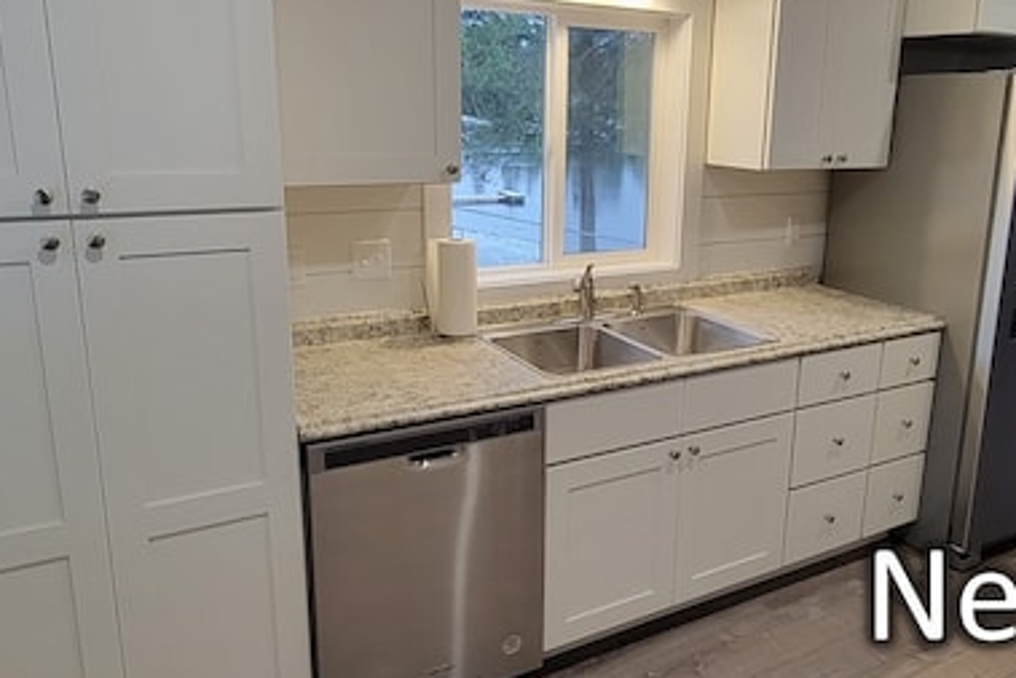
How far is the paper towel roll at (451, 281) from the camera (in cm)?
211.9
